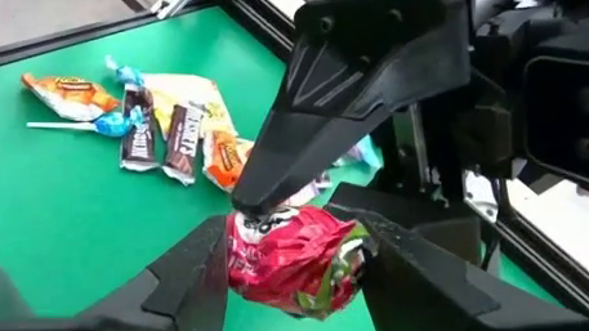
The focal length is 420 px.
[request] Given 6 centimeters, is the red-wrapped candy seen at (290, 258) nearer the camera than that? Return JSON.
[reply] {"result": false}
